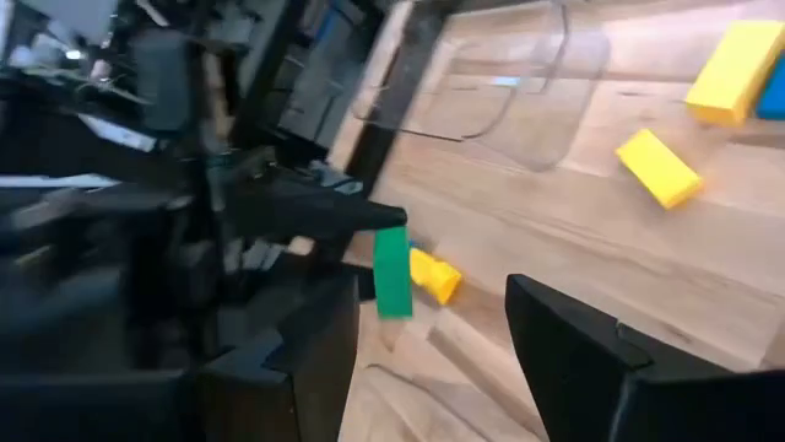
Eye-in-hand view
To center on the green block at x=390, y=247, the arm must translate left.
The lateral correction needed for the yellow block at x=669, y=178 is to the right.
